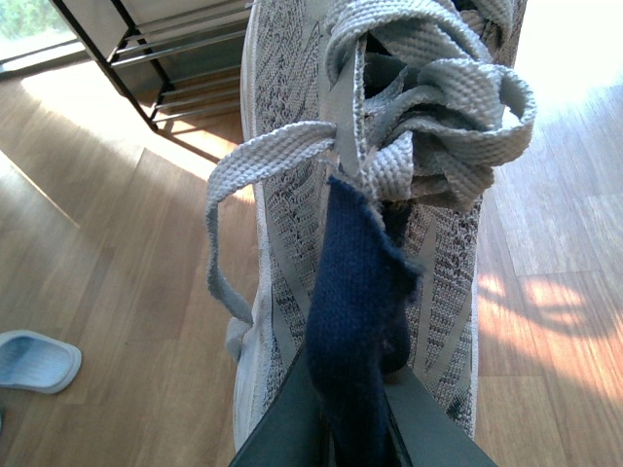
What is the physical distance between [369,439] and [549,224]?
675 mm

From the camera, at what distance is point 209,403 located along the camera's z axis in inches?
22.60

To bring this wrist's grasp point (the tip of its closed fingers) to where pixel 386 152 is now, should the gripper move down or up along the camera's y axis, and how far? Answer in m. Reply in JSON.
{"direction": "up", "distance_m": 0.037}

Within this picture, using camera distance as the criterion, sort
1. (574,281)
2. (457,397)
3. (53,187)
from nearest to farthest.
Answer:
(457,397) < (574,281) < (53,187)

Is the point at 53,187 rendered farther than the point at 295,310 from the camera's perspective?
Yes

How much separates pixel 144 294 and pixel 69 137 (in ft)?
2.051

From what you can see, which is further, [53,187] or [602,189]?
[53,187]

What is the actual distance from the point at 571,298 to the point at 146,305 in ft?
2.261

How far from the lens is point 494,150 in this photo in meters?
0.066

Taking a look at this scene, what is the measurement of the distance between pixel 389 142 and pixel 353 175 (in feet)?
0.036

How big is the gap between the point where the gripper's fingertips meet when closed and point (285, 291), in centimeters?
2.0

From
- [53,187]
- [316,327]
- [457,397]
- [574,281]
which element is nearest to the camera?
[316,327]

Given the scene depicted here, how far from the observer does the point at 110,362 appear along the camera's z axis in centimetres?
65.2

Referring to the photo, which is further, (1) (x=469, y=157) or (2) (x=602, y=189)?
(2) (x=602, y=189)

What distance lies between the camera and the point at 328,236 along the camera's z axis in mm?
64

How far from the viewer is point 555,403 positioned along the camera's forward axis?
0.488 m

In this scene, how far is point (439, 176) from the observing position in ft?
0.240

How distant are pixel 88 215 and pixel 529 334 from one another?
89.4cm

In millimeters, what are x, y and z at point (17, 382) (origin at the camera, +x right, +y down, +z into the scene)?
(-520, 255, 677)

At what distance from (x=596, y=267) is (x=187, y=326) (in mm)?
645

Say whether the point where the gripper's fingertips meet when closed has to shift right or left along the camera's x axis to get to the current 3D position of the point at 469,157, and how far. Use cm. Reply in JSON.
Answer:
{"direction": "right", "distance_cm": 2.0}

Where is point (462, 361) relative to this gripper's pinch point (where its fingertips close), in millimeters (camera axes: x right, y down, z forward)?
(33, 11, 3)

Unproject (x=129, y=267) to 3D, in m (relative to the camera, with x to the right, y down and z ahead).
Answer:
(-0.358, 0.057, 0.759)

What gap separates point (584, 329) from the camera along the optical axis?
524 millimetres

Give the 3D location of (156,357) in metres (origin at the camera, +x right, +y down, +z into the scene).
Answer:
(-0.257, 0.197, 0.637)

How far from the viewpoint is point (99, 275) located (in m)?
0.766

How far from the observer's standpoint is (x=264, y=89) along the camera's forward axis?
0.136m
